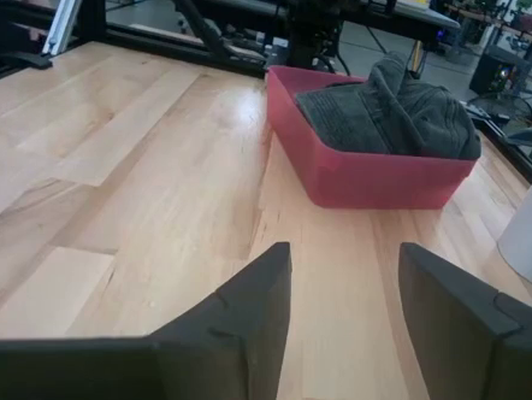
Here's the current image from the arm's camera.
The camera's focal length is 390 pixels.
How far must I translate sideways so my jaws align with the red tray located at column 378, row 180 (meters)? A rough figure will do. For the fingers to line up with the red tray located at column 378, row 180, the hand should shift 0.06 m right.
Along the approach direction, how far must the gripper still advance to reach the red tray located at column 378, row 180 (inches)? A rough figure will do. Measured along the approach axis, the fingertips are short of the red tray located at column 378, row 180 by 11 in.
